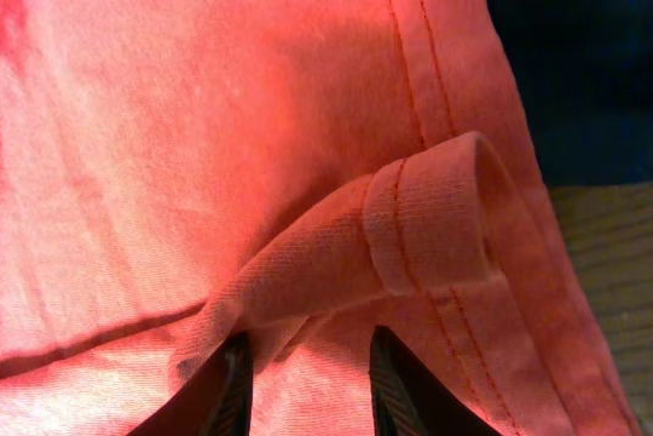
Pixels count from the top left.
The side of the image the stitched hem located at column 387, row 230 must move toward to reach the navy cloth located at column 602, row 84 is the right.
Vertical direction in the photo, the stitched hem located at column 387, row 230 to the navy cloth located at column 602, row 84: up.
